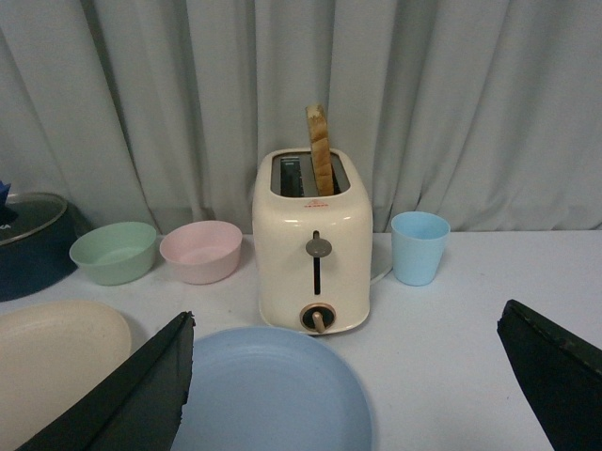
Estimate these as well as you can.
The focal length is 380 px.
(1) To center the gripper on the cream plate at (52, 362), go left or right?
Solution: The answer is left.
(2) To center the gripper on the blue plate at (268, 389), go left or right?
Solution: The answer is left.
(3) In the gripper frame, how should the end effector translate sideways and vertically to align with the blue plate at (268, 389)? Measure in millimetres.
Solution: Shift 41mm left and 253mm down.
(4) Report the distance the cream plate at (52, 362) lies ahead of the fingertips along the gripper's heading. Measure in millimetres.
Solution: 203mm ahead.
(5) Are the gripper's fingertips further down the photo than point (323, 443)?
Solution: No.
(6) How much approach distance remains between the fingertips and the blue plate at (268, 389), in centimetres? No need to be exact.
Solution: 17cm forward.
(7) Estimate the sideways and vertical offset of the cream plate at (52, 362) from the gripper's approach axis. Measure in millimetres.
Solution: It's 283mm left and 261mm down.
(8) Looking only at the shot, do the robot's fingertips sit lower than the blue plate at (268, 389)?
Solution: No.
